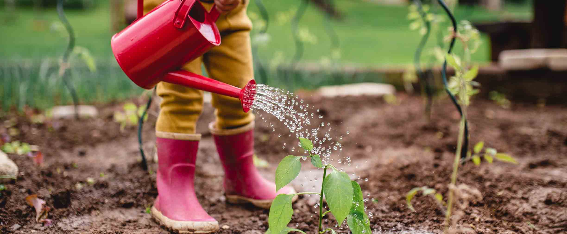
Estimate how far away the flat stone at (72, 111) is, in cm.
253.9
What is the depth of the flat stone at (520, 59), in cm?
283.2
